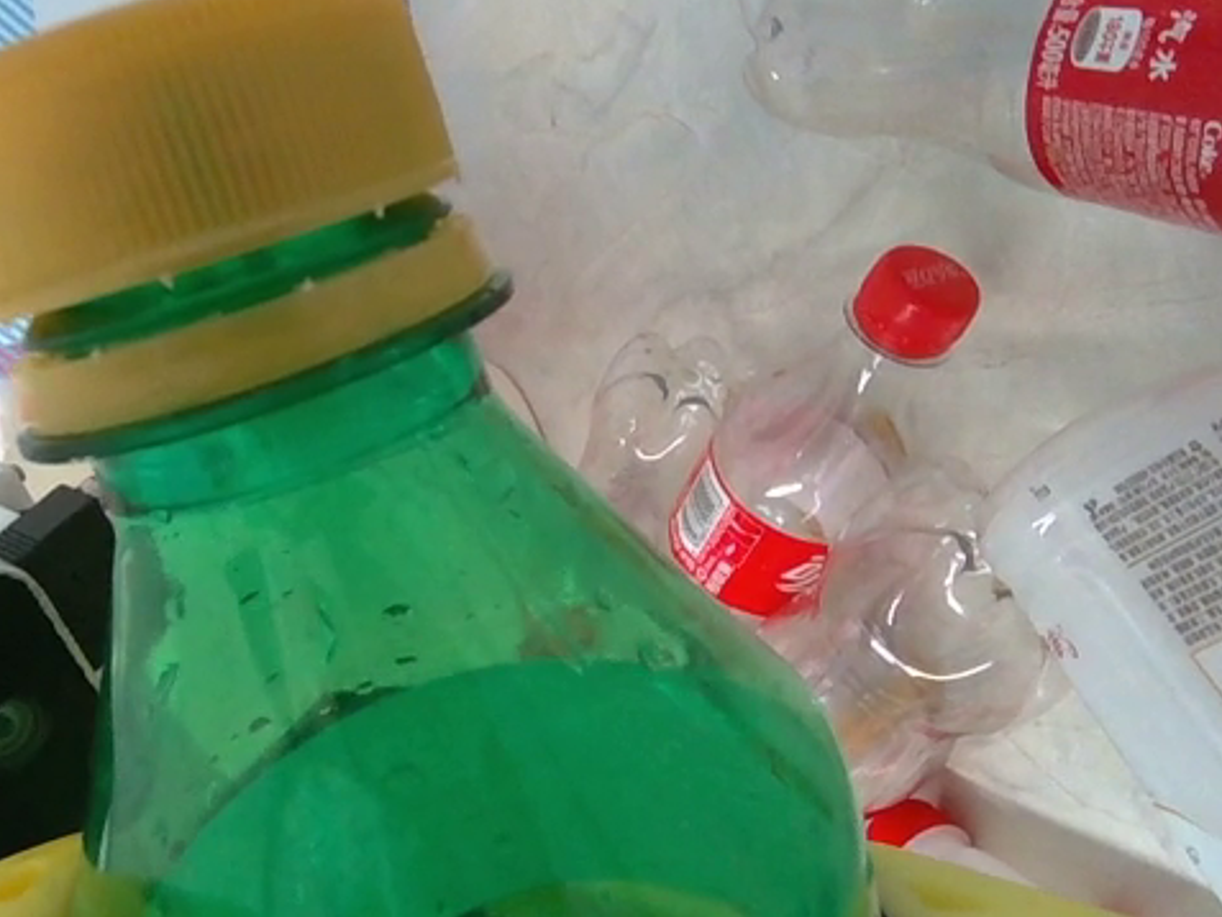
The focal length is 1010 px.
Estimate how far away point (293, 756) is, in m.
0.059
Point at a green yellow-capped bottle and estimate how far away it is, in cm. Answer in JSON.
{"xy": [475, 833], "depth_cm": 5.8}
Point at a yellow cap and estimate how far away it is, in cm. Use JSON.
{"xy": [180, 129], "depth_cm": 5.5}
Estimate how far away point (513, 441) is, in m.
0.070
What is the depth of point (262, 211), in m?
0.057
